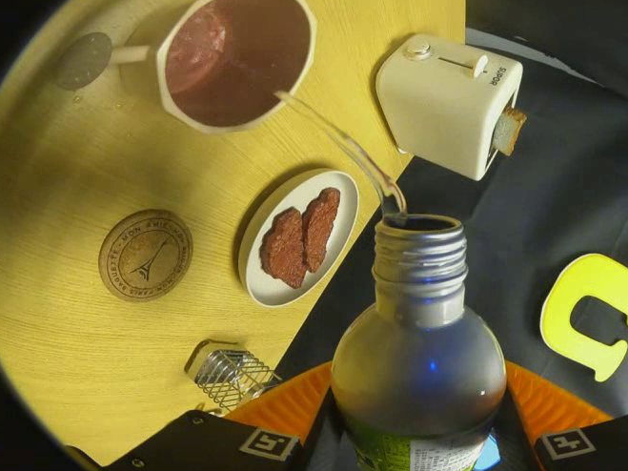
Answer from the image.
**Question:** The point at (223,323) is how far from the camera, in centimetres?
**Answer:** 41.0 centimetres, roughly.

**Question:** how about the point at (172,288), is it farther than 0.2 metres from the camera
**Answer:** yes

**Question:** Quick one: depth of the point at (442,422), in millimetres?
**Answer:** It's roughly 76 millimetres from the lens.

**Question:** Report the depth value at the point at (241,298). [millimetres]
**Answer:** Depth: 425 millimetres.

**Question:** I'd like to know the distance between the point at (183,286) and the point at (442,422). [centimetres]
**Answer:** Best guess: 31.3 centimetres.

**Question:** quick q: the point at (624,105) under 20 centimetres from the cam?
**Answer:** no

